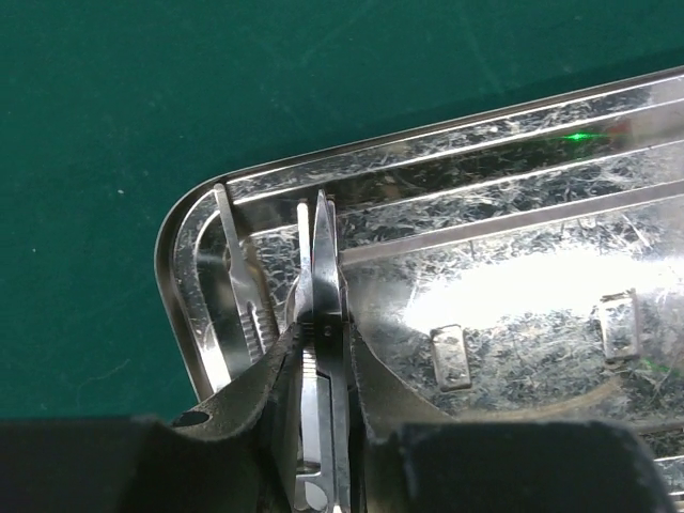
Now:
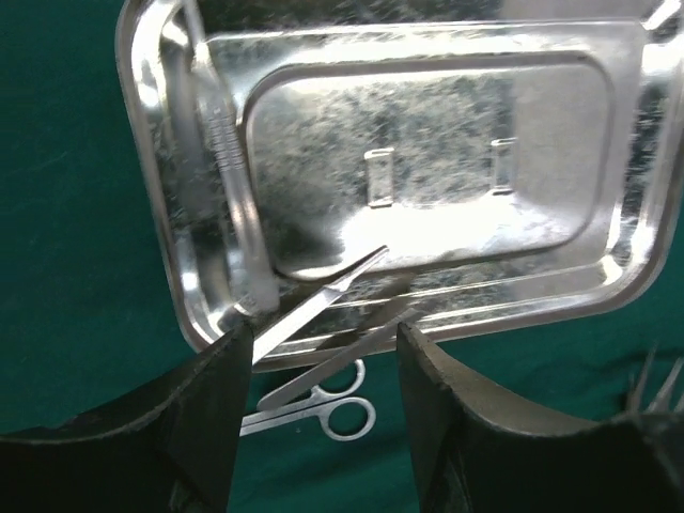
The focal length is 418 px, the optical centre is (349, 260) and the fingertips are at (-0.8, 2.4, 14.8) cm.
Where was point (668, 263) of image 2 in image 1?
out of view
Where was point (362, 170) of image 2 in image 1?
[428, 350]
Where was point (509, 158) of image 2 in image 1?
[627, 316]
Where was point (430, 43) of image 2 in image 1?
[494, 200]
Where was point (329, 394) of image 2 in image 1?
out of view
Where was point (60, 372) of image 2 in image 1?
out of view
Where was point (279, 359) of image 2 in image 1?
out of view
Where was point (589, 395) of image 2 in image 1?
out of view
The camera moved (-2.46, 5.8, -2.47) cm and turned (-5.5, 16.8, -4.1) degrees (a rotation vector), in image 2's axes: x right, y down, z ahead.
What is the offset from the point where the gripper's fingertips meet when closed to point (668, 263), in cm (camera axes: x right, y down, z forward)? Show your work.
Match in image 1: out of view, so can't triangulate
Depth ≈ 23.5 cm
Right of the camera ≈ 18.2 cm
Down from the camera ≈ 0.2 cm
Offset = (right, down, depth) − fingertips = (18.2, 0.2, 23.5) − (-0.8, 2.4, 14.8) = (19.0, -2.2, 8.7) cm
Between the fingers? no
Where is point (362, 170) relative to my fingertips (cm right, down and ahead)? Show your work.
Match in image 1: (428, 350)
Lens distortion: small
Without the rotation = (428, 350) rotated by (5.5, -16.8, 4.1) degrees = (299, 309)
Shift in y = 309 − 170 = 139 px
Pixels from centre = 309 − 260 = 49 px
Depth = (focal length × move down − pixels from centre × move ahead) / shift = (418 × 5.8 − 49 × (-2.47)) / 139 = (2424.4 − (-121.03)) / 139 = 2545.43 / 139 = 18.3 cm
Right of the camera = (x − centre x) × depth / focal length = (362 − 349) × 18.3 / 418 = 0.6 cm
Down from the camera = (y − centre y) × depth / focal length = (170 − 260) × 18.3 / 418 = -3.9 cm
Offset = (right, down, depth) − fingertips = (0.6, -3.9, 18.3) − (-0.8, 2.4, 14.8) = (1.4, -6.3, 3.5) cm
Between the fingers? no
